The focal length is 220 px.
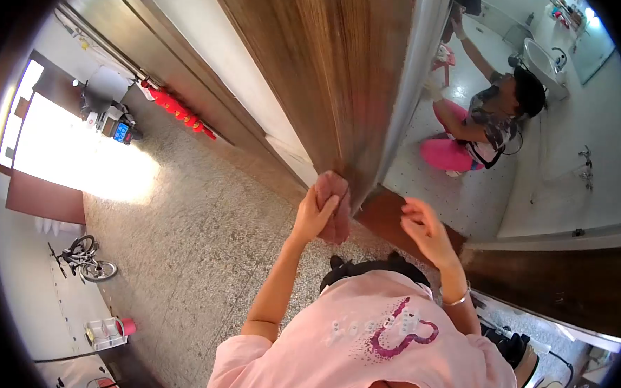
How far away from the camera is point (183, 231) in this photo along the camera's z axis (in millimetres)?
1735

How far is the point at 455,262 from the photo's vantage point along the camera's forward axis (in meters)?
0.302

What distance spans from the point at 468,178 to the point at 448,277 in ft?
4.875

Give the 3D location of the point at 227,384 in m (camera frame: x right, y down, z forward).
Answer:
(-0.108, 0.231, 0.174)

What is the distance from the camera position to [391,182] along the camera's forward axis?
146.7cm

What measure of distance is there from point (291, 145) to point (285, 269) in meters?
0.317

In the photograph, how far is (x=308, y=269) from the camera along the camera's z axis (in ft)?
4.779

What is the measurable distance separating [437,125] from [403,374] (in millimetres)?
1828

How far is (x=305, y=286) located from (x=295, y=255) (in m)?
1.146

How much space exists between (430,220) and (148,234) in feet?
8.433

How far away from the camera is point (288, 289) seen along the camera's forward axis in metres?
0.418

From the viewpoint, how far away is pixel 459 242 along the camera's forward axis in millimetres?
1262

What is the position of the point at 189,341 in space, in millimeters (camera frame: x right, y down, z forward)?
(-1230, 1432, 1516)

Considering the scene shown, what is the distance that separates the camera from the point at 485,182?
1.300m

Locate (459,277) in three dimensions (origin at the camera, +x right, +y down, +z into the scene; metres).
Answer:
(0.259, 0.146, 0.293)

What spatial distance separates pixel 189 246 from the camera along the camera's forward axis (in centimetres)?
167.3

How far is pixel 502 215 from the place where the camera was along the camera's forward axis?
3.893ft

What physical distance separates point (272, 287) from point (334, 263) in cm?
109.6
